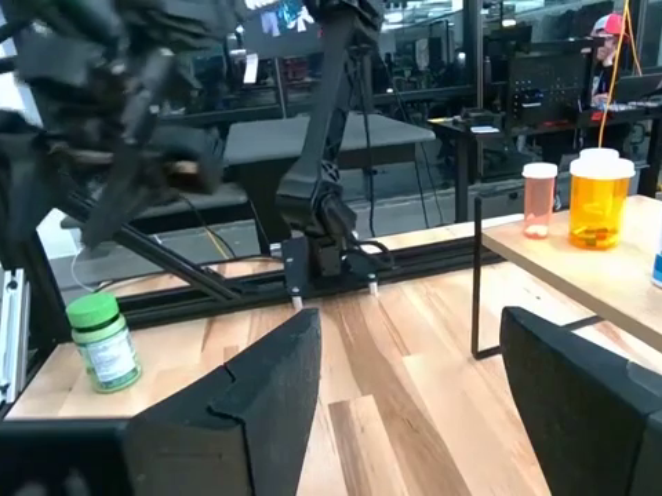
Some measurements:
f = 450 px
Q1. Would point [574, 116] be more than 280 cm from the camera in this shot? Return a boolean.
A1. False

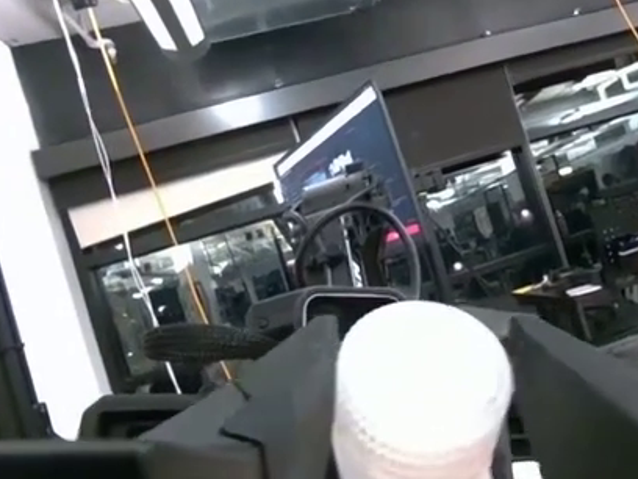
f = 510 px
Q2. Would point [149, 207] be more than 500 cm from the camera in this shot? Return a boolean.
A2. False

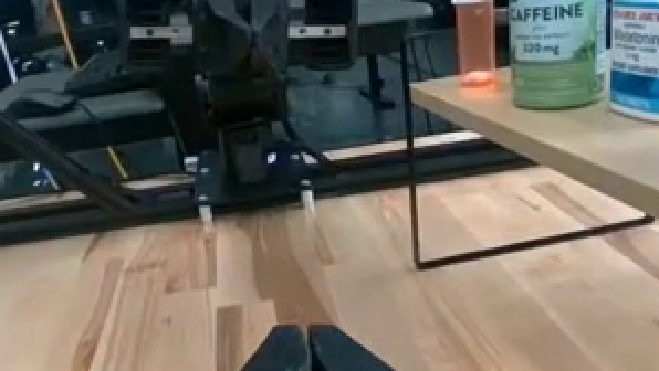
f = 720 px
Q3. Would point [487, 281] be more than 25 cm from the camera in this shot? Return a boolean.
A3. True

